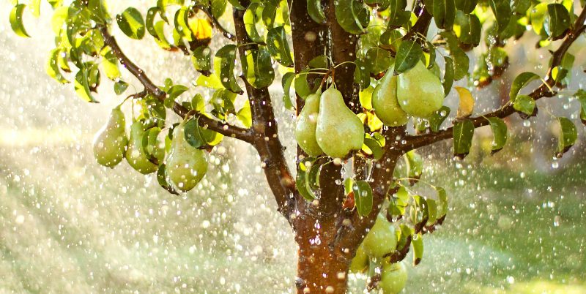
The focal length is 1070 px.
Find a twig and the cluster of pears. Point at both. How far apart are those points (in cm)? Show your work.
Twig: at (162, 95), depth: about 154.2 cm
Cluster of pears: at (138, 157), depth: about 155.3 cm
Offset in the image plane: about 9.7 cm
Depth offset = 155.3 - 154.2 = 1.1 cm
Total distance = sqrt(offset in the image plane^2 + depth offset^2) = sqrt(9.7^2 + 1.1^2) = 9.8 cm
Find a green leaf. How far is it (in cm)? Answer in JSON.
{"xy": [228, 68], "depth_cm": 145.9}
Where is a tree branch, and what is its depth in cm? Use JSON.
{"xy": [266, 130], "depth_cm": 152.0}
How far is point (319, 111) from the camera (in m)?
1.357
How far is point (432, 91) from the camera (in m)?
1.330
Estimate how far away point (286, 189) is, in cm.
153.6
